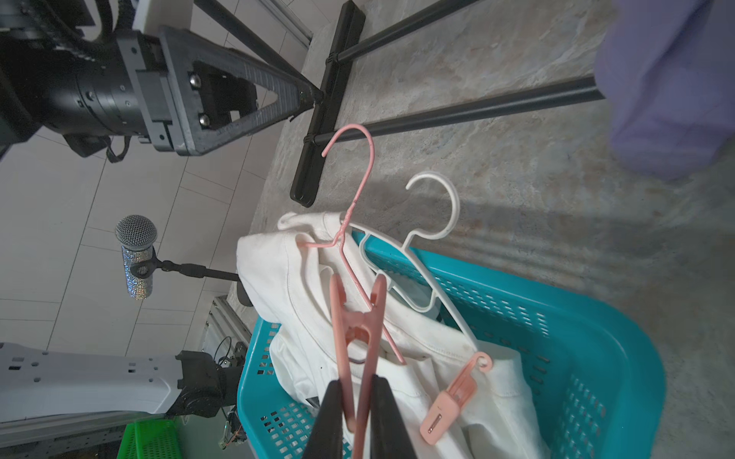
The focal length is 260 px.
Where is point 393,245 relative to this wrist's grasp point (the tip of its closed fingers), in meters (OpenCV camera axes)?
(0.031, -0.048, 0.120)

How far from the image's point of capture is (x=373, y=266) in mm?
244

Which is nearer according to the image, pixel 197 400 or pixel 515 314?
pixel 515 314

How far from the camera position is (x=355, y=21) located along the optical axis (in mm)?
512

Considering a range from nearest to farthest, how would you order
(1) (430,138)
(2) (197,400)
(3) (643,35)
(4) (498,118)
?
(3) (643,35) → (4) (498,118) → (1) (430,138) → (2) (197,400)

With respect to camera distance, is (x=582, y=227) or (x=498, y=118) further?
(x=498, y=118)

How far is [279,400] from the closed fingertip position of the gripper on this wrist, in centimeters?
33.6

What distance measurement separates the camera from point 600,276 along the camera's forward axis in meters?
0.212

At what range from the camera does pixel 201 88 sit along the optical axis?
180 mm

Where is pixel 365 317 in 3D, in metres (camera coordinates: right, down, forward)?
(0.003, 0.028, 0.103)

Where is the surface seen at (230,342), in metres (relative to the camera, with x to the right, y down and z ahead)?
(-0.301, 0.222, 0.615)

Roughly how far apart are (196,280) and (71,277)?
0.234m

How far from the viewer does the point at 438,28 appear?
38.9cm

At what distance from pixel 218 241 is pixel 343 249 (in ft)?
1.924

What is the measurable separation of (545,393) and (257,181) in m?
0.749

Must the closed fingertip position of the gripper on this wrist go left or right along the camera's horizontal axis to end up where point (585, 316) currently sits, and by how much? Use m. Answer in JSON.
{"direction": "right", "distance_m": 0.122}

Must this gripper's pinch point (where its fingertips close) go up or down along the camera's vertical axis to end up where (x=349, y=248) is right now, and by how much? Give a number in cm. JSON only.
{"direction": "up", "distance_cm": 4.6}

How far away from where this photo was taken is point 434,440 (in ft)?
0.654

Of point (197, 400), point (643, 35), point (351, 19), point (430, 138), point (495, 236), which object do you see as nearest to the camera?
point (643, 35)

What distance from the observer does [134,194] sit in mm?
580

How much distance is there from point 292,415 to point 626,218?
415mm

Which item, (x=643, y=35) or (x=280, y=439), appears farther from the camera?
(x=280, y=439)

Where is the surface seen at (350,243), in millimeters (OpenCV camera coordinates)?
(-6, 0, 259)

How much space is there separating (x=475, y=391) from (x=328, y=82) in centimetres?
52.7

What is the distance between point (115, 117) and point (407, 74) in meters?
0.381

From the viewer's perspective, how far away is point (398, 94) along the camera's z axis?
0.419m

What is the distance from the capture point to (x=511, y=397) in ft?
0.594
